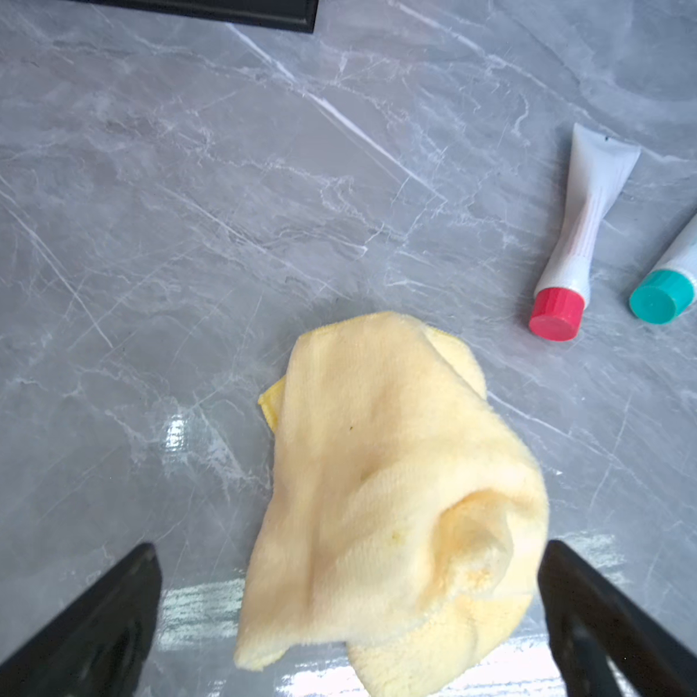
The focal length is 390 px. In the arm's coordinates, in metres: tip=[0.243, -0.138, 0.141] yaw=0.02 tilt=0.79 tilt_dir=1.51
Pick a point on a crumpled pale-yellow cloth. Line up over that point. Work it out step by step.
Crumpled pale-yellow cloth: at (385, 483)
Spot straight below the gripper: (340, 525)
Error right in the image ≈ 0.019 m
Error up in the image ≈ 0.018 m
Image right, in the arm's axes = (cos(yaw), sin(yaw)) = (cos(0.02), sin(0.02)) = (1.000, 0.020)
Image up, in the arm's axes = (-sin(yaw), cos(yaw)) = (-0.020, 1.000)
Move = error right · image right + error up · image up = 0.019 · (1.000, 0.020) + 0.018 · (-0.020, 1.000) = (0.019, 0.018) m
Goal = tip + move = (0.243, -0.138) + (0.019, 0.018) = (0.262, -0.120) m
Distance to move = √(0.019² + 0.018²) = 0.026 m
Lined up to begin with (within 0.02 m)? 0.026 ≥ 0.02, so no
